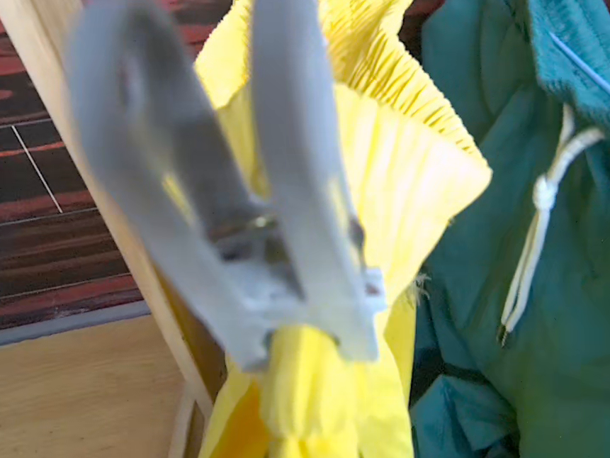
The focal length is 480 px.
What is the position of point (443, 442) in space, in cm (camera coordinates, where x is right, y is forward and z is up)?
(11.1, 40.4, -15.7)

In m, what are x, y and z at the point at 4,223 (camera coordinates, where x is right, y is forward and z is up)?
(-0.316, 0.502, 0.007)

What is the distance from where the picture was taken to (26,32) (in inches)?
8.04

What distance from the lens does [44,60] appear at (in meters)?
0.215

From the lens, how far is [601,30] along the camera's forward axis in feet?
0.748

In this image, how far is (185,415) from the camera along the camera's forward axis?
472 mm

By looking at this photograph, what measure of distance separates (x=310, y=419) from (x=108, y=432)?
51.4 centimetres

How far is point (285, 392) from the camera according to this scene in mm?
73

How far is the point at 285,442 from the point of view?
0.071m

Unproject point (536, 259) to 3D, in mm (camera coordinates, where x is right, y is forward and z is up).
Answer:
(122, 257, -14)

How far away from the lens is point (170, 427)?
0.511 metres

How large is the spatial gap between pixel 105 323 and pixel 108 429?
0.400 ft

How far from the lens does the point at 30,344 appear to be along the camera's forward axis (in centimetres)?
58.0

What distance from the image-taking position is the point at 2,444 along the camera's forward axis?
51.2 cm
